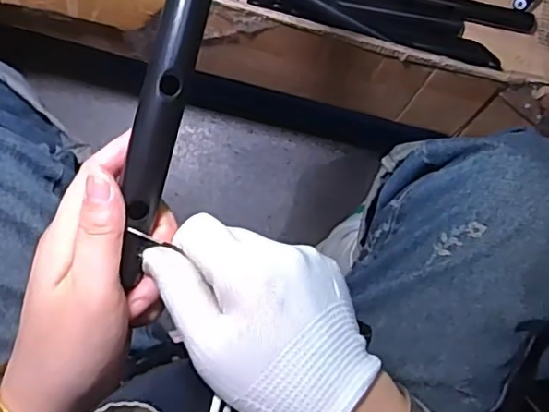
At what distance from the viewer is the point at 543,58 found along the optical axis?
2.198ft

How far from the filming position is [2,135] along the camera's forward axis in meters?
0.463

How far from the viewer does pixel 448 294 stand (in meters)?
0.458

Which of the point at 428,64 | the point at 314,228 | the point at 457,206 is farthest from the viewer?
the point at 314,228

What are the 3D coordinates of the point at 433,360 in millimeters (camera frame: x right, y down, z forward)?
(126, 120, 469)

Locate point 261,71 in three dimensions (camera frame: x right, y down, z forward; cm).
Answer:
(-1.2, -14.2, 60.3)

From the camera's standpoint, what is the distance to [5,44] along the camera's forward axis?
0.832 metres

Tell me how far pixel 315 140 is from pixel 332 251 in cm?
18.1

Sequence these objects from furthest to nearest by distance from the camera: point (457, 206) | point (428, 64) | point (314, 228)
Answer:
point (314, 228), point (428, 64), point (457, 206)

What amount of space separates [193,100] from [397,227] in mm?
455

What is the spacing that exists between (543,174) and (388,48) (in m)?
0.185

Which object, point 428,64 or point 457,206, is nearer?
point 457,206

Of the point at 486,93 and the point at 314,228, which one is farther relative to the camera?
the point at 314,228

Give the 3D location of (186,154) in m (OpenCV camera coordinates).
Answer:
(-0.128, -0.079, 0.876)

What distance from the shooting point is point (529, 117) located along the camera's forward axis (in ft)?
1.921

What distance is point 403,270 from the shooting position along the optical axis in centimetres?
49.5

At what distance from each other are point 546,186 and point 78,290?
34.0cm

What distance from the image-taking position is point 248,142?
2.872ft

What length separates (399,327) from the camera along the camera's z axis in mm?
483

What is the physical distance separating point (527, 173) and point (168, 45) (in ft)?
0.961

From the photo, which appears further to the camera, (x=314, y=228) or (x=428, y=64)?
(x=314, y=228)

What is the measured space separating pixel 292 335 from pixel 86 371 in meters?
0.095

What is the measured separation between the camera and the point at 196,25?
0.297 metres
